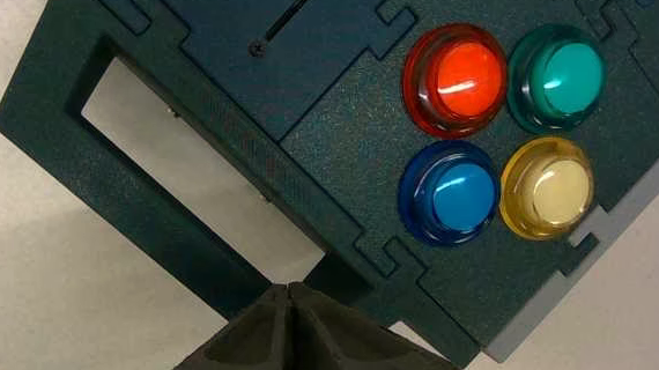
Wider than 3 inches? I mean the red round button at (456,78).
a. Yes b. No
b.
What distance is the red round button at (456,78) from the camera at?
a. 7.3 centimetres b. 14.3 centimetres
b.
